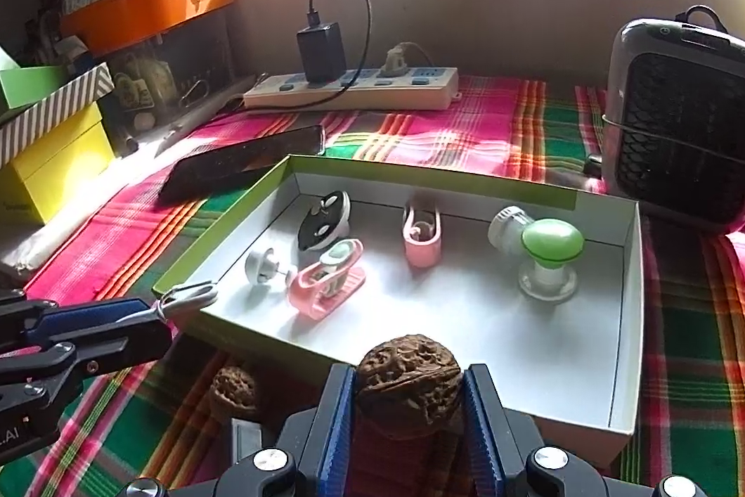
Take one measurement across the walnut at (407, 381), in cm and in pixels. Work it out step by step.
Physical size ≈ 2.8 cm
Opposite edges: (407, 335), (407, 439)
Size in pixels = 439 − 335 = 104 px
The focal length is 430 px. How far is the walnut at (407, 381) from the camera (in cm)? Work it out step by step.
Distance = focal length × physical size ÷ size in pixels = 430 × 2.8 ÷ 104 = 11.6 cm
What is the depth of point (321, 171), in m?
0.300
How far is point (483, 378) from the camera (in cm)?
10.8
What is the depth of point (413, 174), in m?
0.272
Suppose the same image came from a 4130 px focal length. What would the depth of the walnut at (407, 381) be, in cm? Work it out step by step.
Distance = focal length × physical size ÷ size in pixels = 4130 × 2.8 ÷ 104 = 111.2 cm
